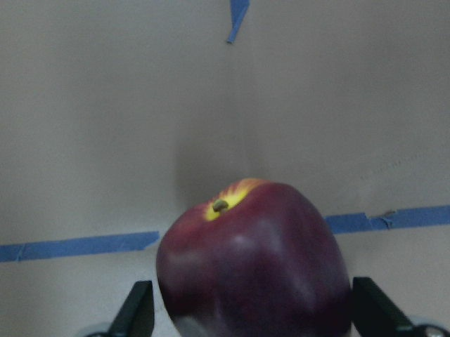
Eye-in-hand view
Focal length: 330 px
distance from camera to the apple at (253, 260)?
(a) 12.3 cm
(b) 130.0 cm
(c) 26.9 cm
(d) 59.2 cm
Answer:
(a)
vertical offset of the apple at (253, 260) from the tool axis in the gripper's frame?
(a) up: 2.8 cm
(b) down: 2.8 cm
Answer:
(a)
